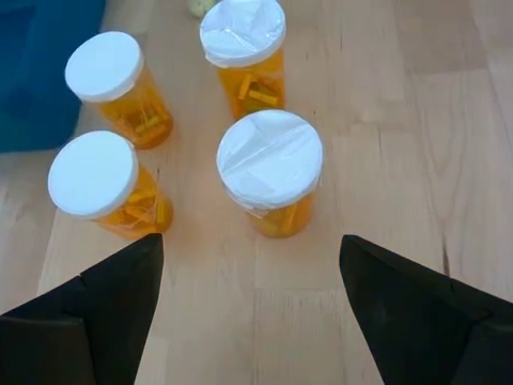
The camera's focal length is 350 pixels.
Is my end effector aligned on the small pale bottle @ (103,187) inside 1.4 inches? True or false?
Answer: false
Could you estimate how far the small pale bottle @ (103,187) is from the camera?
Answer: approx. 6 inches
